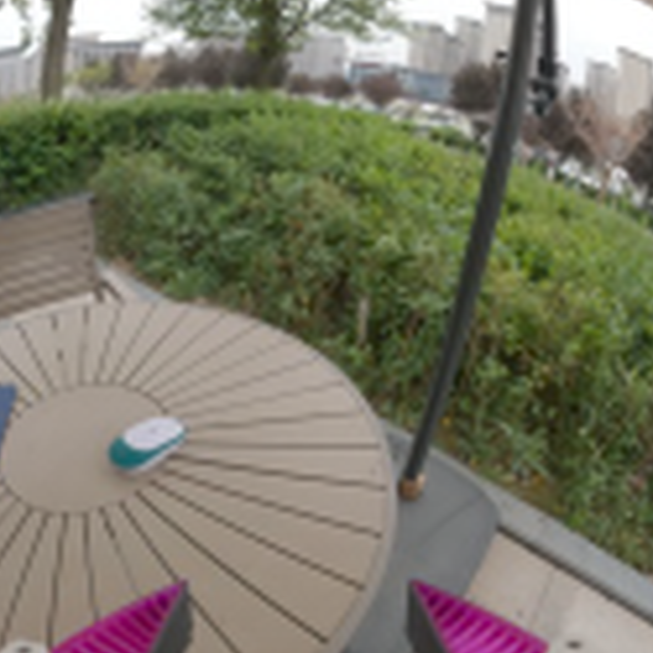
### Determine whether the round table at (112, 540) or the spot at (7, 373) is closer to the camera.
The round table at (112, 540)

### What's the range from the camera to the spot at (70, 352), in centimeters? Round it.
66 centimeters

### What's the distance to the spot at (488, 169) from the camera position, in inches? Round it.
33 inches

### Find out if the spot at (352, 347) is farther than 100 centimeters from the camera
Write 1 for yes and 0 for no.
1

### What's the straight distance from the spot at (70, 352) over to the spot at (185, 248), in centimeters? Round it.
197 centimeters

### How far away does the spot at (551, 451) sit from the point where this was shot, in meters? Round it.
1.39 meters

